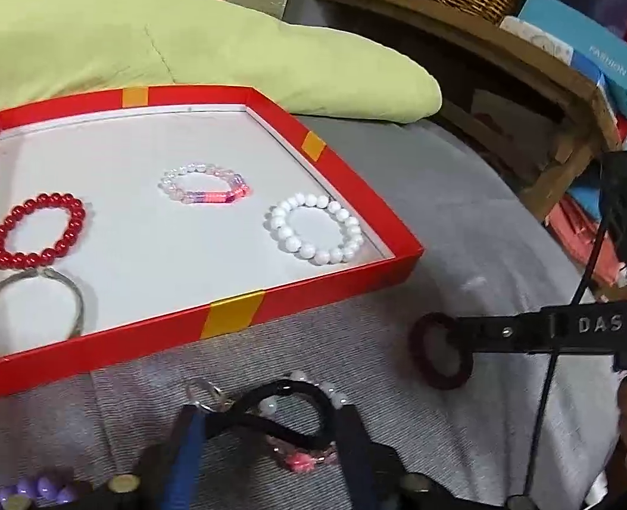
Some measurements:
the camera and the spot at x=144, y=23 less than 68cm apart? Yep
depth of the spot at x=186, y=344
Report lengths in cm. 15.7cm
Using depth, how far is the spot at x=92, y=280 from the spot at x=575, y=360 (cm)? 39.2cm
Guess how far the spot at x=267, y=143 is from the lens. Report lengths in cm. 32.5cm
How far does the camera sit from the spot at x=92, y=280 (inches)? 6.4in
